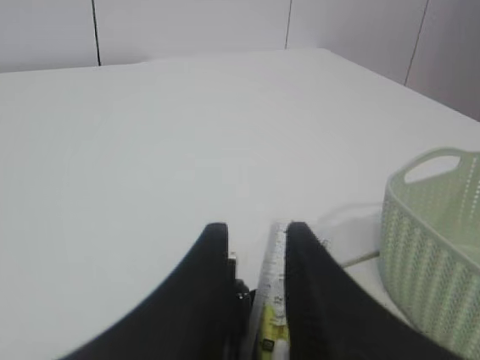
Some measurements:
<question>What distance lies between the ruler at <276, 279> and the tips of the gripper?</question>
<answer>0.08 metres</answer>
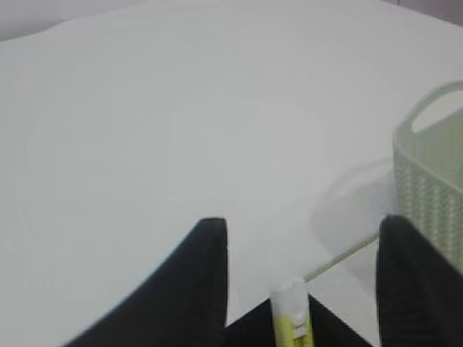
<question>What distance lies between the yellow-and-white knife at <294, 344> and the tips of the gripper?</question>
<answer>0.11 metres</answer>
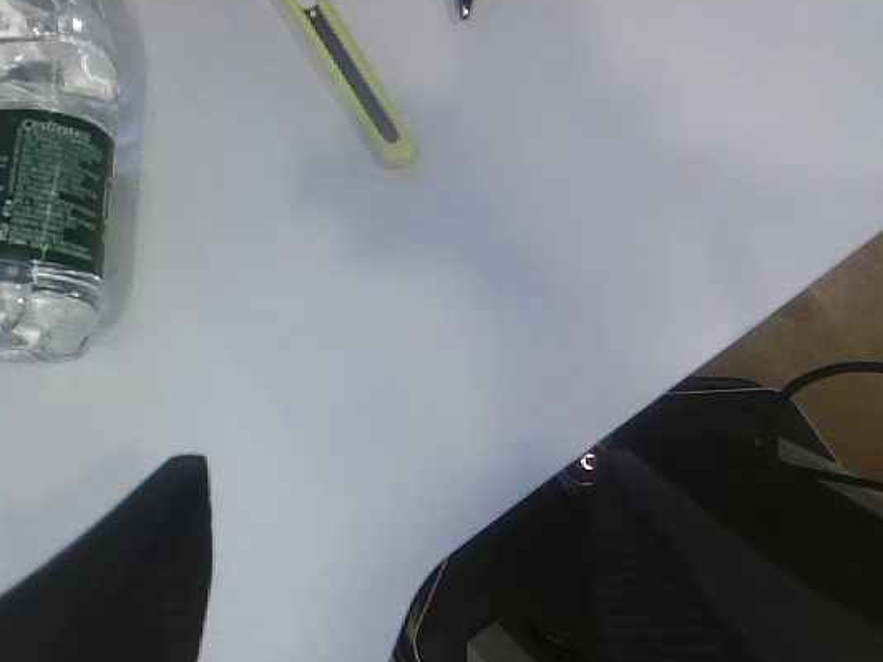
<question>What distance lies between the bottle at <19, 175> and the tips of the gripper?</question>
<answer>0.21 metres</answer>
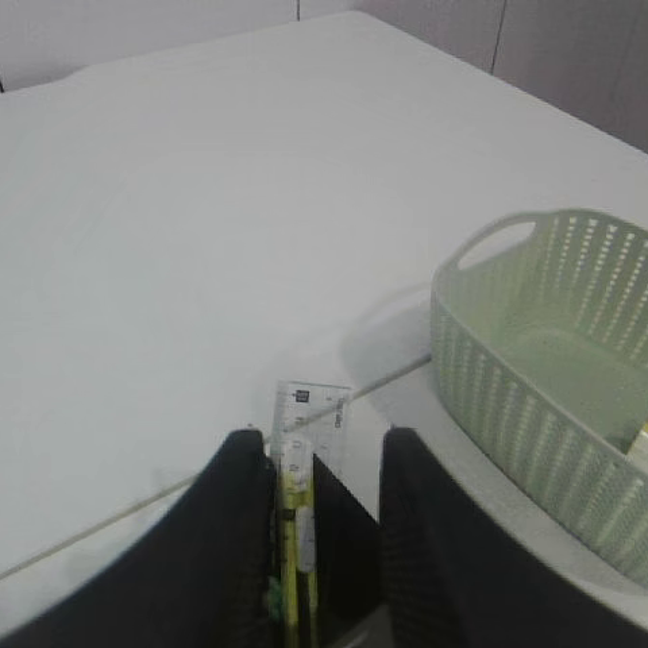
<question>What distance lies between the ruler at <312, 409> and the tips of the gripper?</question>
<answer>0.14 metres</answer>
